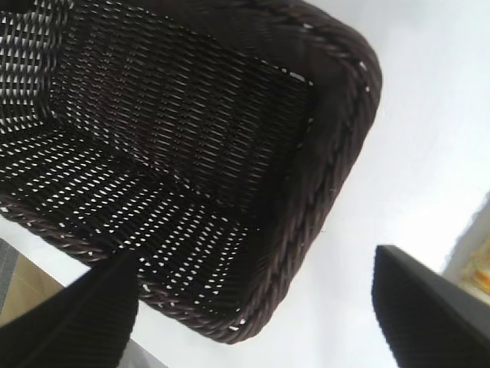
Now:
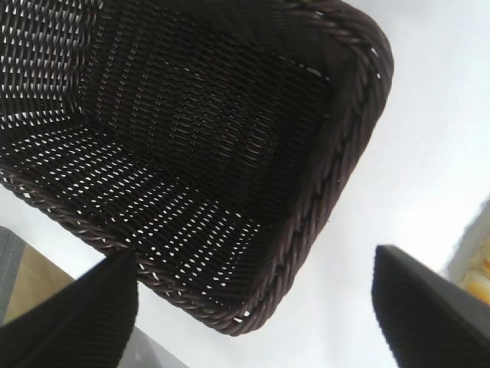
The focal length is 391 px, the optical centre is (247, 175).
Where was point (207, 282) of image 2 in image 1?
[199, 291]
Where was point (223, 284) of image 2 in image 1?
[215, 293]
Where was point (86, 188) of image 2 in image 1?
[67, 198]
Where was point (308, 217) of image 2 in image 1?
[302, 227]
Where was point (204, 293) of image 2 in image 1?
[197, 302]
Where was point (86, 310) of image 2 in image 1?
on the gripper
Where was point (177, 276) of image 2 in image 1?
[168, 286]
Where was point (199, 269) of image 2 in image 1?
[190, 278]
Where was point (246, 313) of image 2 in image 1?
[242, 322]
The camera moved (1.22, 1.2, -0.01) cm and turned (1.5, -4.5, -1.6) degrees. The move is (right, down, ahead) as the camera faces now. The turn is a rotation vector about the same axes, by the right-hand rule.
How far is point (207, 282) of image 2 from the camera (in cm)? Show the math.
In image 1: (199, 291)
Lens distortion: small
With the camera's turn undone = (199, 291) rotated by (-1.5, 4.5, 1.6) degrees = (226, 300)
Parallax in x = 226 - 207 = 19 px
Pixels from centre = 226 - 247 = -21 px
Depth = (focal length · move right - pixels from centre · move ahead) / parallax = (391 · 1.22 - (-21) · (-0.01)) / 19 = (477.02 - 0.21) / 19 = 476.81 / 19 = 25.1 cm
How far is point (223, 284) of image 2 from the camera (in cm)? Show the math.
In image 1: (215, 293)
Lens distortion: small
With the camera's turn undone = (215, 293) rotated by (-1.5, 4.5, 1.6) degrees = (242, 303)
Parallax in x = 242 - 223 = 19 px
Pixels from centre = 242 - 247 = -5 px
Depth = (focal length · move right - pixels from centre · move ahead) / parallax = (391 · 1.22 - (-5) · (-0.01)) / 19 = (477.02 - 0.05) / 19 = 476.97 / 19 = 25.1 cm
